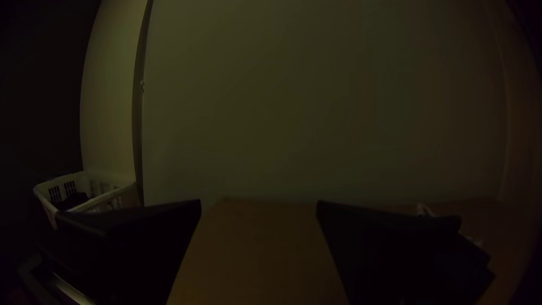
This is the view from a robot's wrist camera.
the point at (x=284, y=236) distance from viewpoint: 15.4 inches.
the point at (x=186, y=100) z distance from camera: 24.2 inches.
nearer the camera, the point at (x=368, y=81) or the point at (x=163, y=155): The point at (x=368, y=81).
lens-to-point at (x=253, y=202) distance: 23.1 inches.
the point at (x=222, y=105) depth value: 23.5 inches.
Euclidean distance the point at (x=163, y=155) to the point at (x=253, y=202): 14.7 inches.
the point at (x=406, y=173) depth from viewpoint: 20.3 inches.
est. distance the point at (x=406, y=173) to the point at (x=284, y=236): 18.6 inches.
